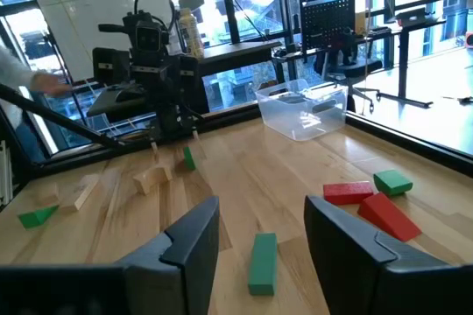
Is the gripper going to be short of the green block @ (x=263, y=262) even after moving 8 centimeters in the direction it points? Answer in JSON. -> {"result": true}
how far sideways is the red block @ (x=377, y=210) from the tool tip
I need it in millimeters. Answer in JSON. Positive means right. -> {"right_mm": 151}
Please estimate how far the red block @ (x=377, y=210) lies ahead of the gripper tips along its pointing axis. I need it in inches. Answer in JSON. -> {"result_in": 7.4}
